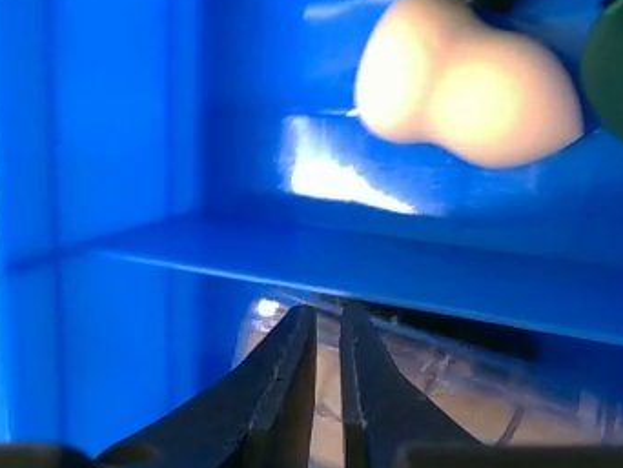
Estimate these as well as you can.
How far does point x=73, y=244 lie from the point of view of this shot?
Estimated at 192 millimeters.
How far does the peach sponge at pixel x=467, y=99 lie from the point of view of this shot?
Estimated at 167 millimeters.
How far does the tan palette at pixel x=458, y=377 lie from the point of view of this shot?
Estimated at 182 millimeters.
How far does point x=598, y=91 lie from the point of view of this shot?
Estimated at 170 millimeters.
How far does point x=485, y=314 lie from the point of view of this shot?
Estimated at 150 millimeters.
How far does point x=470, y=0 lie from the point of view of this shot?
Estimated at 174 millimeters.
